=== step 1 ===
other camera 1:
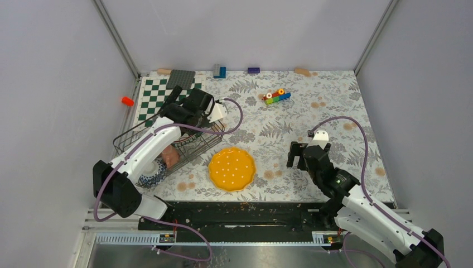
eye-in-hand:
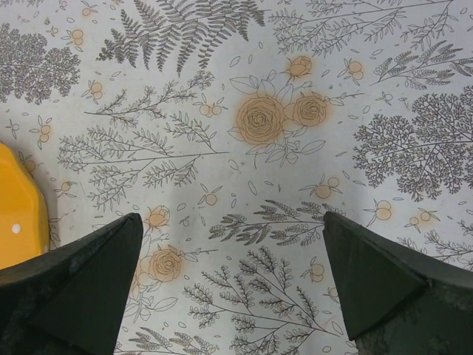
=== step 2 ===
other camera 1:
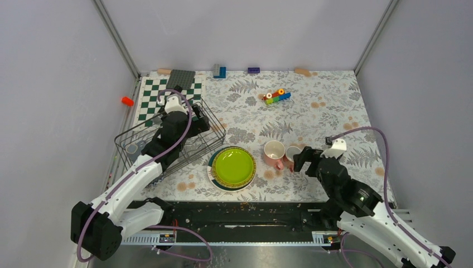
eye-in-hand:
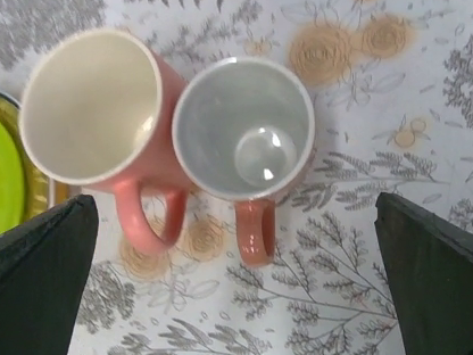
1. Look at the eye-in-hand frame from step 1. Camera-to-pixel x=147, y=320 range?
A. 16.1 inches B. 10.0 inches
B. 10.0 inches
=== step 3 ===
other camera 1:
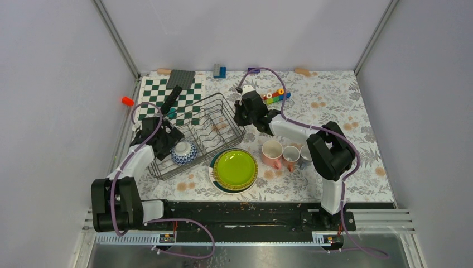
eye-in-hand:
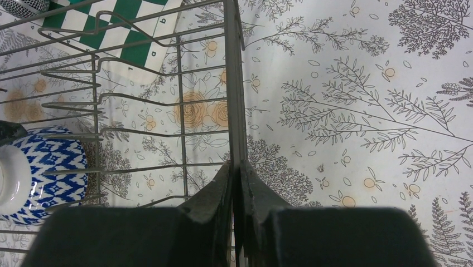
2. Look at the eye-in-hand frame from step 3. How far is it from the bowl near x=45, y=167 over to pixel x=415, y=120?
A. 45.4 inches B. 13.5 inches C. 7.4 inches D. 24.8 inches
B. 13.5 inches
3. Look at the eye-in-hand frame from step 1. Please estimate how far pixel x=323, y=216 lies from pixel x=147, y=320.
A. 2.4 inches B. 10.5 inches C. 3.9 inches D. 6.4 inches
D. 6.4 inches
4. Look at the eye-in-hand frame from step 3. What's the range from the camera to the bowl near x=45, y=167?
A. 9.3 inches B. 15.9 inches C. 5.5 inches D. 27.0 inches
A. 9.3 inches
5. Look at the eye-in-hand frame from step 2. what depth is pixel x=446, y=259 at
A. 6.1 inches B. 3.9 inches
B. 3.9 inches
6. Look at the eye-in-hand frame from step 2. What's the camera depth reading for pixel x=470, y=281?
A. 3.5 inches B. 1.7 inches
A. 3.5 inches
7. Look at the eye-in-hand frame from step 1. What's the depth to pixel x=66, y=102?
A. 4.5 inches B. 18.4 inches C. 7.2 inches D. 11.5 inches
D. 11.5 inches
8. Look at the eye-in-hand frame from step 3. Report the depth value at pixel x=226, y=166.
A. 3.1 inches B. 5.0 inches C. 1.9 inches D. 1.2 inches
B. 5.0 inches
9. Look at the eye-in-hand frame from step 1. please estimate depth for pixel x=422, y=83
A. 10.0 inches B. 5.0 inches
A. 10.0 inches
